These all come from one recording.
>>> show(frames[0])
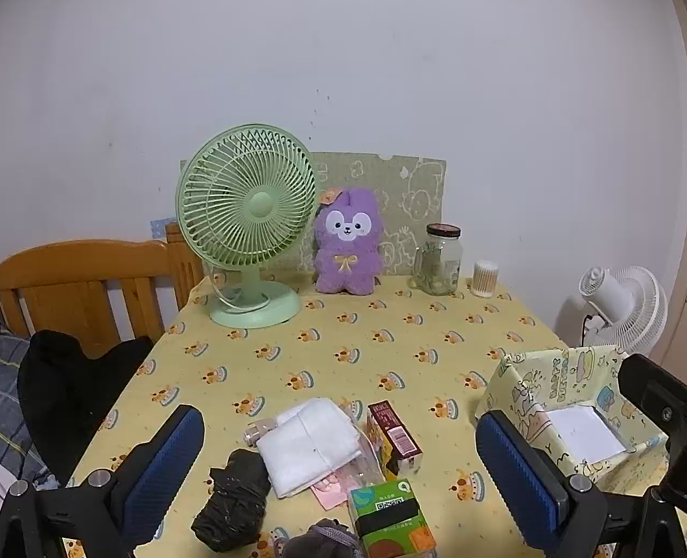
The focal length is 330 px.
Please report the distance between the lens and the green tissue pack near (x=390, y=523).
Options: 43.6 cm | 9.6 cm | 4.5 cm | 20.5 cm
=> 20.5 cm
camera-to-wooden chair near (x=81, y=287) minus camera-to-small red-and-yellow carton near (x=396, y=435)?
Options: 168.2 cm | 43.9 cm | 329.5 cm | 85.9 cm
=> 43.9 cm
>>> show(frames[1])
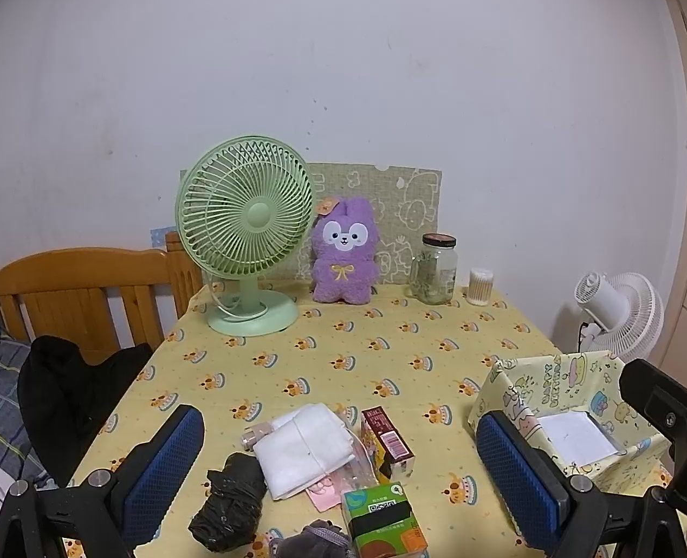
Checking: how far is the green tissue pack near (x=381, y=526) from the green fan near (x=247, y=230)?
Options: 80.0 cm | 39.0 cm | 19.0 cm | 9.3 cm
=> 39.0 cm
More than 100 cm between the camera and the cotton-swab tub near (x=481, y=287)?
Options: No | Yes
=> No
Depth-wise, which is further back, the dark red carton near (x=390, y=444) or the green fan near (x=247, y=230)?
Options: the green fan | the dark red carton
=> the green fan
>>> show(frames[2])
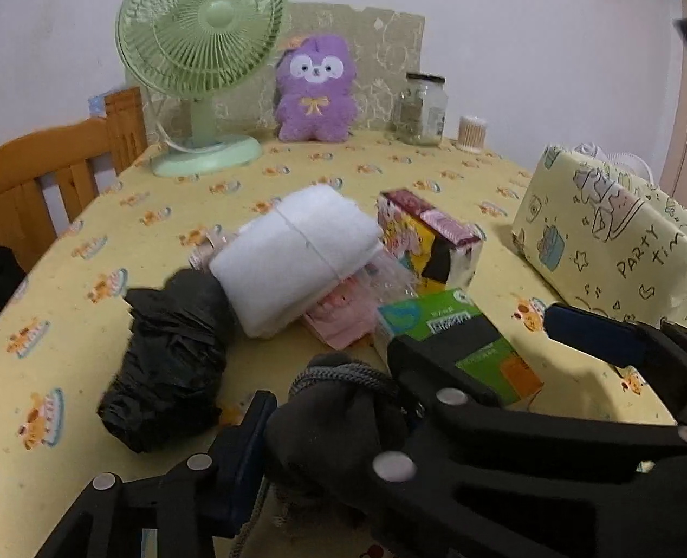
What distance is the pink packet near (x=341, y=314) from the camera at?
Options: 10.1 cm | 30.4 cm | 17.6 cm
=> 17.6 cm
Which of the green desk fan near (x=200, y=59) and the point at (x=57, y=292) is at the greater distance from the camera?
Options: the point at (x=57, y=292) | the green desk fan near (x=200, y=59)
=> the green desk fan near (x=200, y=59)
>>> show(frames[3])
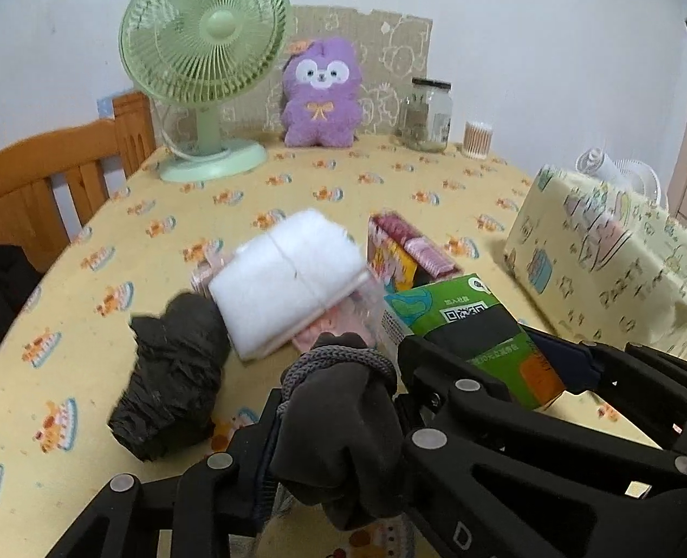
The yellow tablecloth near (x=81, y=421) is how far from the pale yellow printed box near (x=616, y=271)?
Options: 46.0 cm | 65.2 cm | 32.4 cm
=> 32.4 cm
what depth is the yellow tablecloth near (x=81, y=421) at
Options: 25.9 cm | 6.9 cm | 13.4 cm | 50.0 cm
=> 13.4 cm
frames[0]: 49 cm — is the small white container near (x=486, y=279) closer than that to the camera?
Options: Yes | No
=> No
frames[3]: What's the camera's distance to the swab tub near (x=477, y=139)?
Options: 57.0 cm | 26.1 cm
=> 57.0 cm
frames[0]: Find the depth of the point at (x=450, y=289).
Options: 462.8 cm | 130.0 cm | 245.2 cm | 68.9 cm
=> 68.9 cm
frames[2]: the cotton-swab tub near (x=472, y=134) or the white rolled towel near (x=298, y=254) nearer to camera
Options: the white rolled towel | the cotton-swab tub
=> the white rolled towel
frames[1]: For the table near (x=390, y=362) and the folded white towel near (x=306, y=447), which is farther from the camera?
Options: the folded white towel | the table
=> the table
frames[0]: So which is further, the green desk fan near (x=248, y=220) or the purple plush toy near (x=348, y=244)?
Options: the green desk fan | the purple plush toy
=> the purple plush toy
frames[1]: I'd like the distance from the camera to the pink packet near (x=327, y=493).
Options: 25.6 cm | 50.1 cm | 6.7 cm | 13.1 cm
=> 25.6 cm
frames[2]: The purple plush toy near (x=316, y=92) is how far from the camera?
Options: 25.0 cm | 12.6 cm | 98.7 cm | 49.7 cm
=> 49.7 cm
